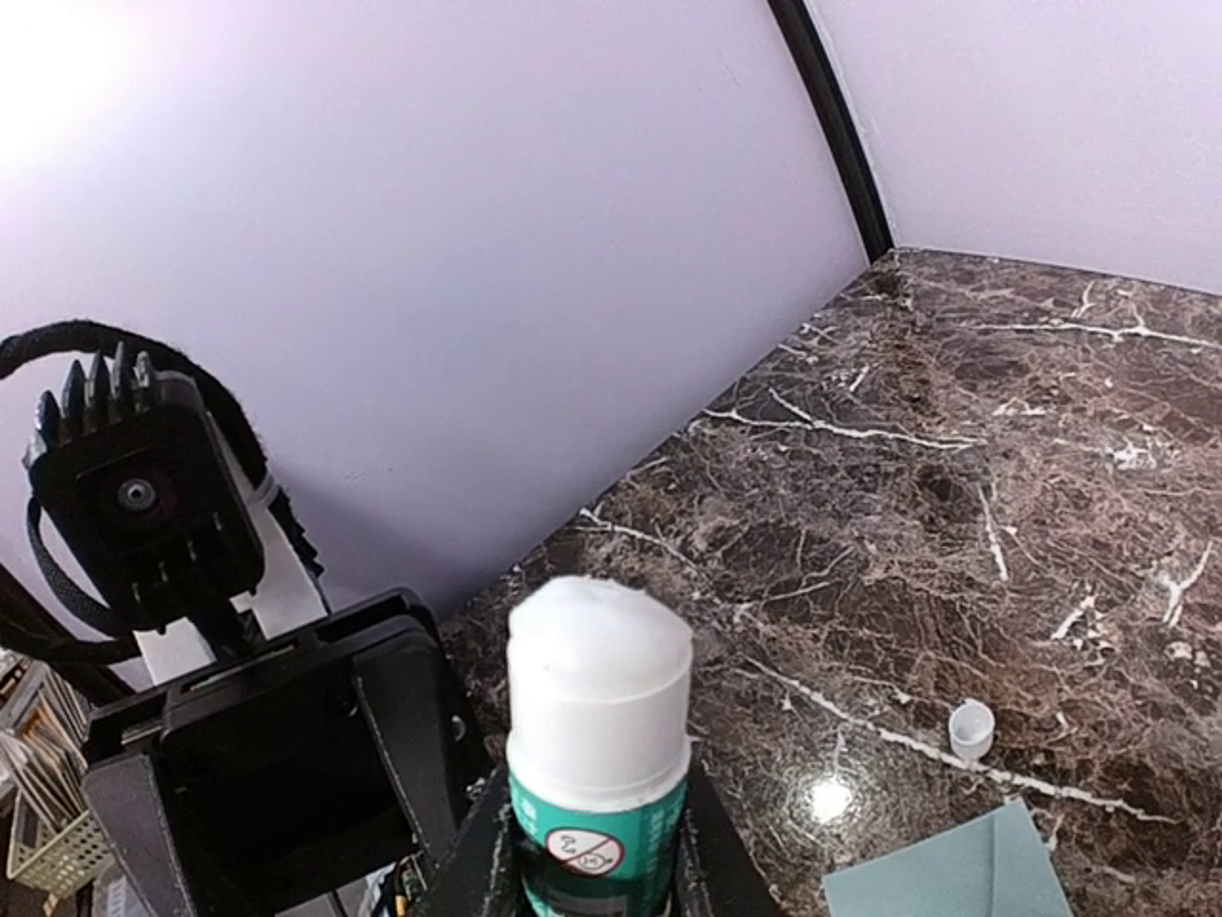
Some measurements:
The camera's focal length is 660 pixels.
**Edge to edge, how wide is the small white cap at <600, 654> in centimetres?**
2.0 centimetres.

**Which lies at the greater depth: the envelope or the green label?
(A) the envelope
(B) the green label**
(A) the envelope

